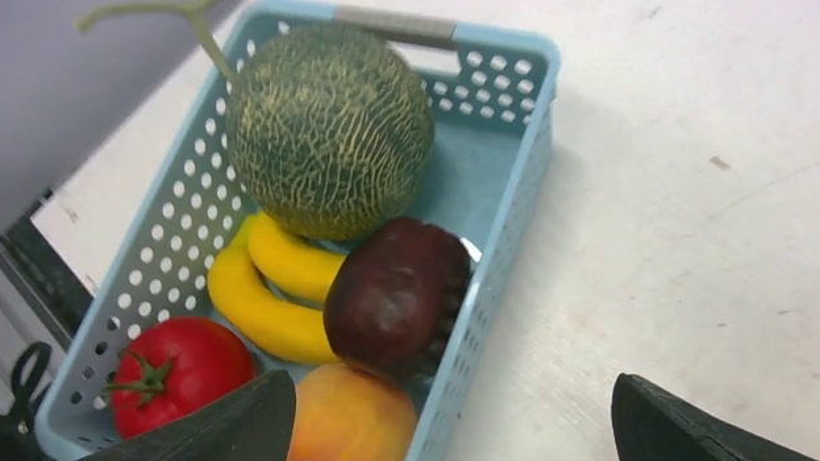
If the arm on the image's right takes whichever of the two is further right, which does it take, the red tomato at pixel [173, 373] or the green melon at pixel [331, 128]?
The green melon.

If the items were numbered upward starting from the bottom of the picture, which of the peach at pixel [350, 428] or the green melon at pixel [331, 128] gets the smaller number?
The peach.

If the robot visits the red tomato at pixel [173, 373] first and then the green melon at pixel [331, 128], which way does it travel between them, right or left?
Right.

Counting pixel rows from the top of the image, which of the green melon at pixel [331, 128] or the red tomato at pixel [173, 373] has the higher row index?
The red tomato.

